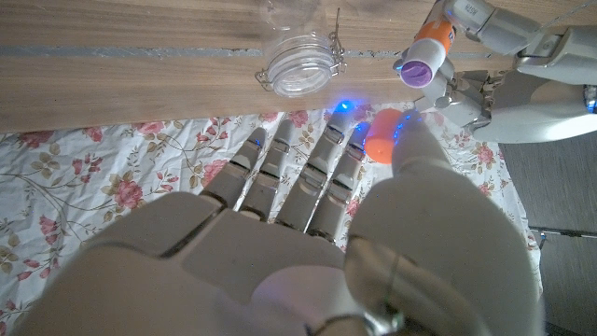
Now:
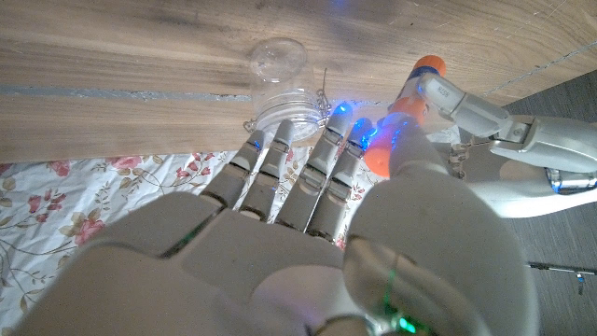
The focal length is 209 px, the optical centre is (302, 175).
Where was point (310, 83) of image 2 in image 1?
[322, 28]
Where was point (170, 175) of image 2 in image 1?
[191, 139]
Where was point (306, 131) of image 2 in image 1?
[319, 80]
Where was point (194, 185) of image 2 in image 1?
[213, 148]
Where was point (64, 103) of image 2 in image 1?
[89, 64]
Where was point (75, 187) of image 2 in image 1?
[108, 151]
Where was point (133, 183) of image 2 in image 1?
[159, 147]
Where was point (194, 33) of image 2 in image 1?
out of view
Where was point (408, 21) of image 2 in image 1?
out of view
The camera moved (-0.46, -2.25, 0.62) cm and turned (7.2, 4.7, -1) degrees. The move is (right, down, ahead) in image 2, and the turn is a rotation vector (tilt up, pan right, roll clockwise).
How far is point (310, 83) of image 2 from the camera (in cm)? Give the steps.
In image 1: (322, 28)
Lens distortion: small, but non-square pixels can throw off triangulation
Estimated depth ≈ 23.9 cm
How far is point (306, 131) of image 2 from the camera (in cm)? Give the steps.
In image 1: (319, 80)
Lens distortion: small, but non-square pixels can throw off triangulation
Estimated depth ≈ 24.1 cm
